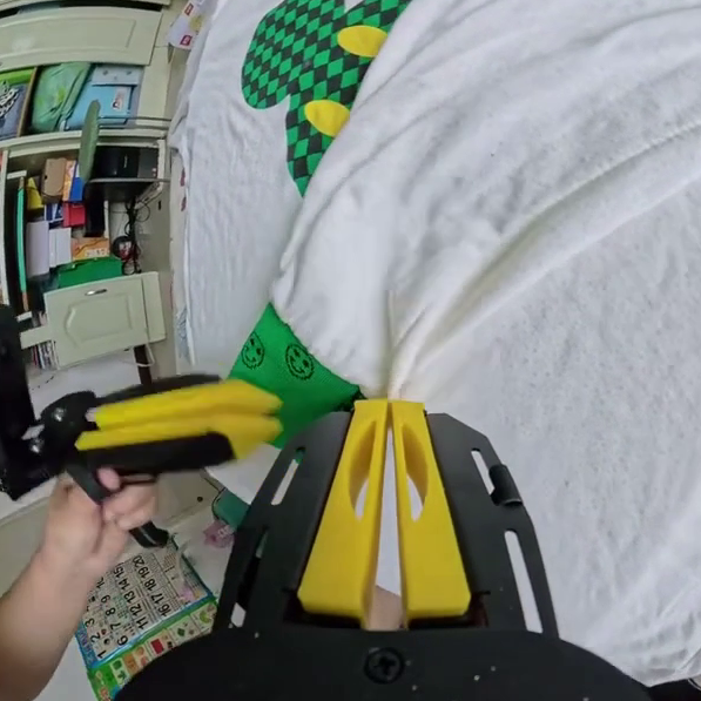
From the camera's point of view, which is nearer: the spot at pixel 329,260 or the spot at pixel 412,263? Answer in JSON.
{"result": "spot at pixel 412,263"}
Next, the distance between the spot at pixel 329,260 and the spot at pixel 579,548. Give it in centimetres. Answer in JSON.
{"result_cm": 19.4}
Need depth of the spot at pixel 533,283 from the camera. Give it in centimetres. Answer in JSON.
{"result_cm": 12.0}
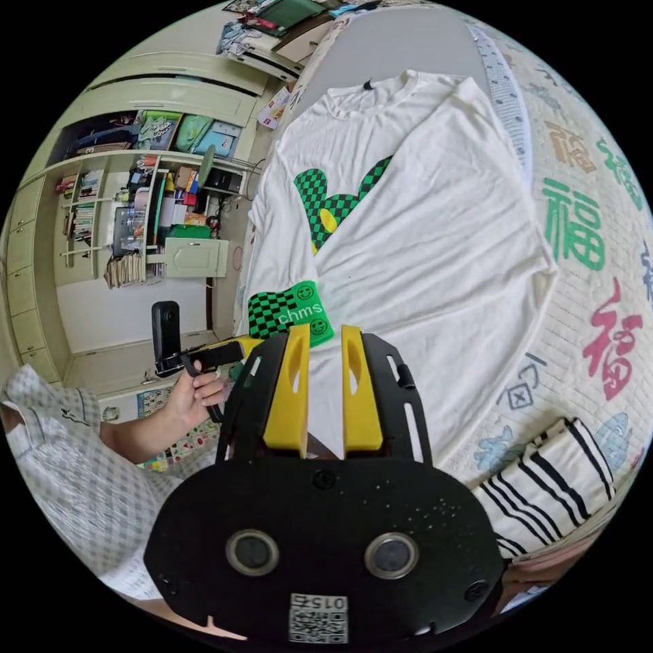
From the camera's point of view, which is nearer: the spot at pixel 401,187 or the spot at pixel 193,365? Answer in JSON.
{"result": "spot at pixel 401,187"}
Next, the distance between the spot at pixel 446,242 and the spot at pixel 418,258. Give it in centimetres. Answer in JSON.
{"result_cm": 3.3}
Need depth of the spot at pixel 412,362 from the camera. Give it in centimetres. Answer in JSON.
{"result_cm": 19.5}
